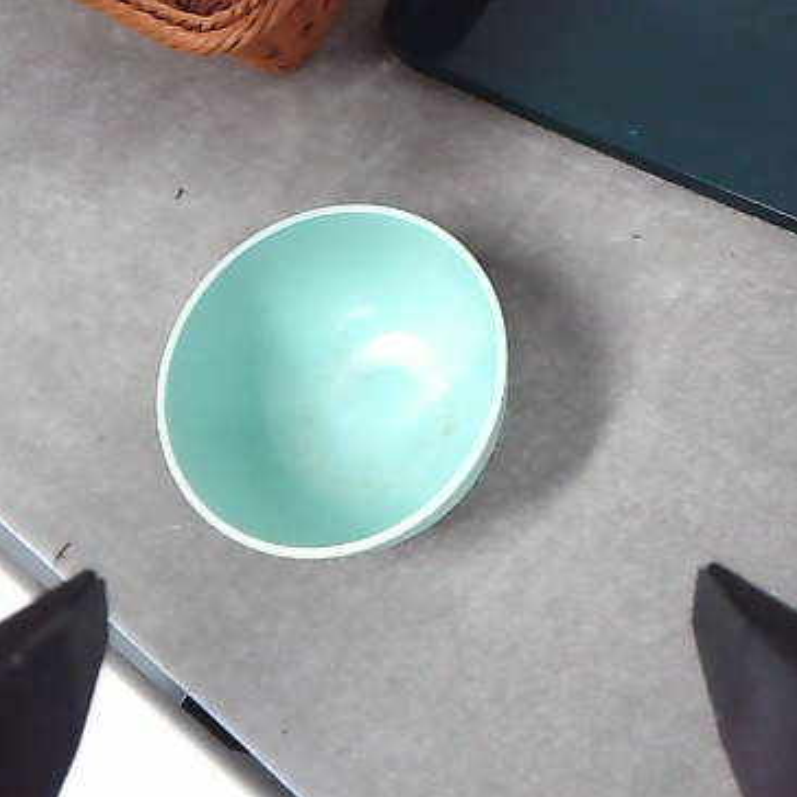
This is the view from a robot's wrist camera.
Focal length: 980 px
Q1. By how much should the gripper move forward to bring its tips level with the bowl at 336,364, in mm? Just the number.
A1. 246

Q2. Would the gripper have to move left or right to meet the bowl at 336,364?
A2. left

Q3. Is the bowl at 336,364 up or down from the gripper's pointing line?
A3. down

